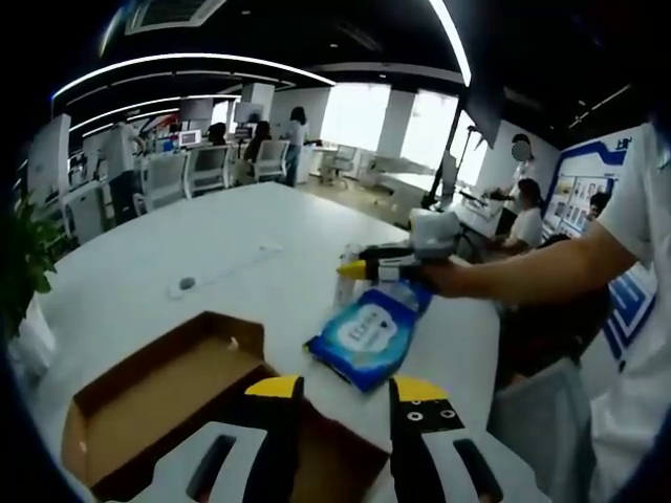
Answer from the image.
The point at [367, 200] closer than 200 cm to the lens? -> Nope.
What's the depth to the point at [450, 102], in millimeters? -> 2984 mm.
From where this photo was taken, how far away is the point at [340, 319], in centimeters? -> 34.7 cm.
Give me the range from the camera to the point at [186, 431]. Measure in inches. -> 5.1 in.
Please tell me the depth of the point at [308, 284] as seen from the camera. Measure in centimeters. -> 46.0 cm.
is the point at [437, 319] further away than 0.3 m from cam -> Yep.
